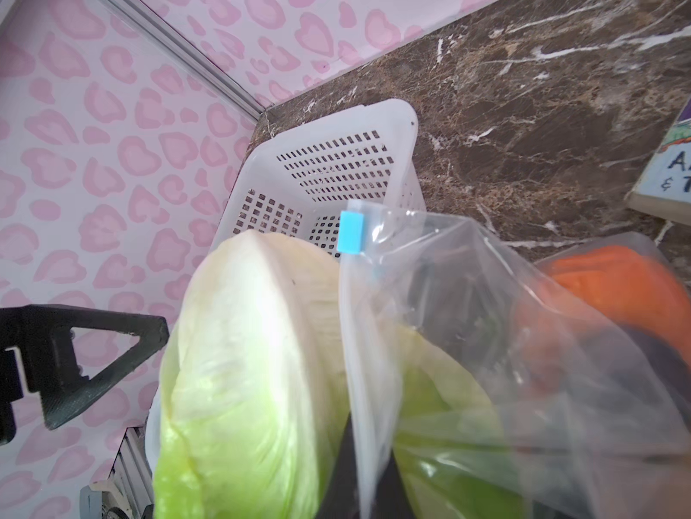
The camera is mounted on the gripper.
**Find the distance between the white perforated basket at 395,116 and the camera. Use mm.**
225 mm

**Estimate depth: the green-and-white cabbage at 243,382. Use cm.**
9.7 cm

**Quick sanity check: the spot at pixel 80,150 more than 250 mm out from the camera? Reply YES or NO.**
YES

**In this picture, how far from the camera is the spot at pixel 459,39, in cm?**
35.1 cm

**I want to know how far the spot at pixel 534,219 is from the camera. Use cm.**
22.8 cm

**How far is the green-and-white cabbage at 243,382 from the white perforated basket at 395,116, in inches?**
8.0 in

